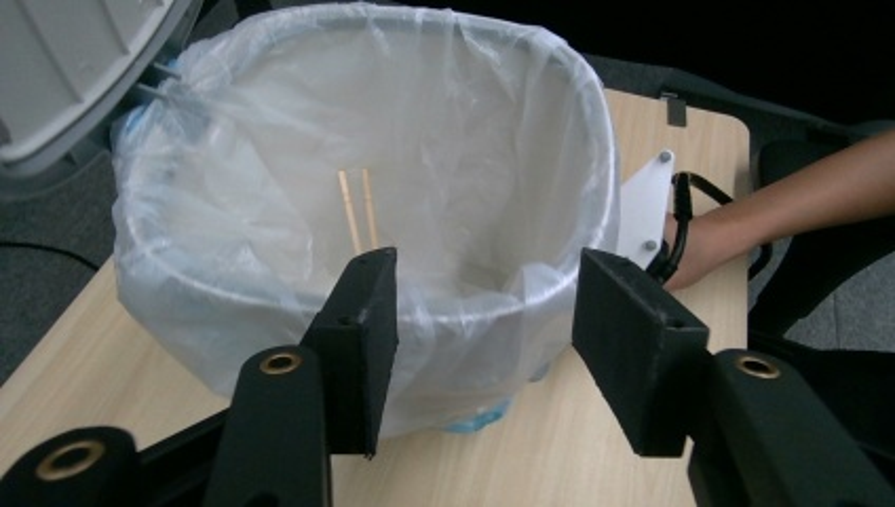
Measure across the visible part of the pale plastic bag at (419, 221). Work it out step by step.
Physical span ≈ 20.0 cm
Opposite edges: (115, 221), (617, 221)
Span in the image = 617 − 115 = 502 px
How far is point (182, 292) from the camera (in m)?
0.167
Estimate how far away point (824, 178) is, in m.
0.382
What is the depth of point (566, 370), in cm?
39.5
